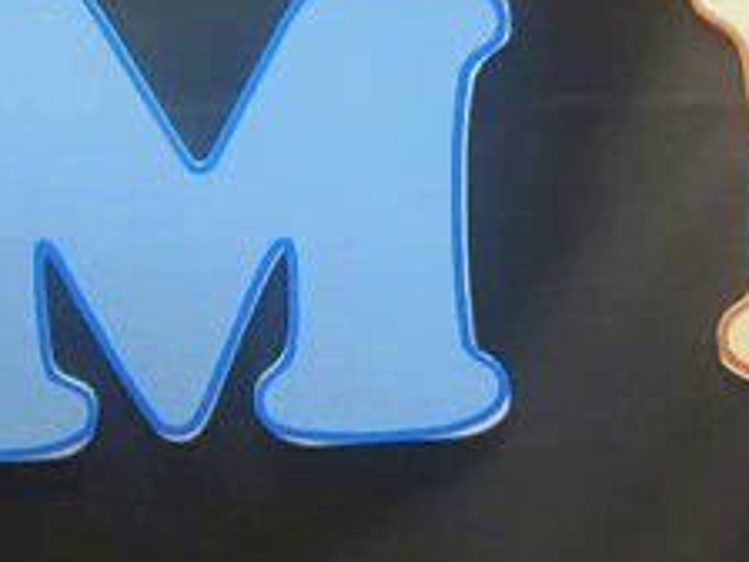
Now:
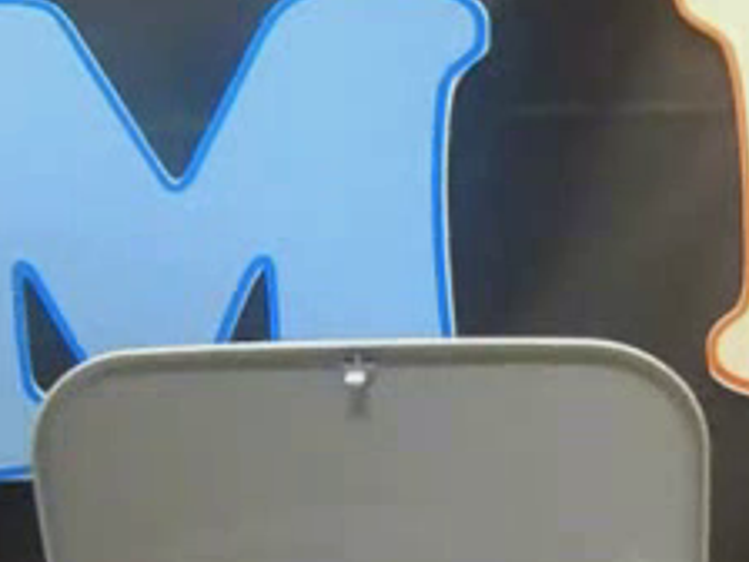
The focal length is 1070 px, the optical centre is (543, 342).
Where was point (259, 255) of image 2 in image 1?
[280, 238]
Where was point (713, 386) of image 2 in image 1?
[722, 373]
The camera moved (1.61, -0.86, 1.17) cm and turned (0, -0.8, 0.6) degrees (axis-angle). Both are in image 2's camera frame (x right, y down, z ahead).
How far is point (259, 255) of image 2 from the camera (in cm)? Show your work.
Match in image 1: (280, 238)
Lens distortion: too large to triangulate
Estimated depth: about 55.2 cm
